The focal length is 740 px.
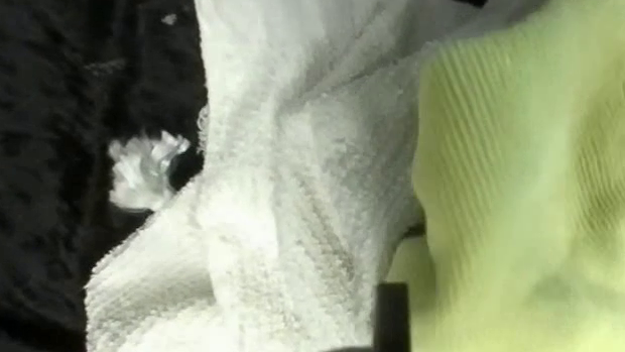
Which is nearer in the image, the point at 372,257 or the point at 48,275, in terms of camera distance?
the point at 372,257

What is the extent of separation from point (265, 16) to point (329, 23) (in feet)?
0.066

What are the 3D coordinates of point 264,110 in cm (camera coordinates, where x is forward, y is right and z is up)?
(24.9, -1.5, 2.1)

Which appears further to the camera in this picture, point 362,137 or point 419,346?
point 362,137

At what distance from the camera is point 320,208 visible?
23.7cm

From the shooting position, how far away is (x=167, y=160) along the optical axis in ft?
0.935

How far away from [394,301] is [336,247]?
0.088 meters

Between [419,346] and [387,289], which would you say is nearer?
[387,289]

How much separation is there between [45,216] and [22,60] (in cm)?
7.1

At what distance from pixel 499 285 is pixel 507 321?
0.035 ft

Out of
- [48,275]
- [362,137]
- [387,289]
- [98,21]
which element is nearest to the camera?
[387,289]

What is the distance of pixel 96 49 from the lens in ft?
0.928

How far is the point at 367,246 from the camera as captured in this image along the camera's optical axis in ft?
0.763

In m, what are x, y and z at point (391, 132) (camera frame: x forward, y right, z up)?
(0.229, 0.025, 0.013)

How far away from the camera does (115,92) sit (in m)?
0.292

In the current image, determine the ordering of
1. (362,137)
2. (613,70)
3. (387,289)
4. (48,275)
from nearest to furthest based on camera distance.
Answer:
1. (387,289)
2. (613,70)
3. (362,137)
4. (48,275)

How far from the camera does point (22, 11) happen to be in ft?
0.906

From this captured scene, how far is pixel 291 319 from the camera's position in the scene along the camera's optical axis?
27.4 centimetres

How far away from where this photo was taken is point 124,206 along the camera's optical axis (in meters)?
0.284

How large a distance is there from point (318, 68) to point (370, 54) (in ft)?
0.058

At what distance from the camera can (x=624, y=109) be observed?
0.612ft

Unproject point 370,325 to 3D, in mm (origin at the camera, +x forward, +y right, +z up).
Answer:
(243, 19, -50)

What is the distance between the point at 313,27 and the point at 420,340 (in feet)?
0.356
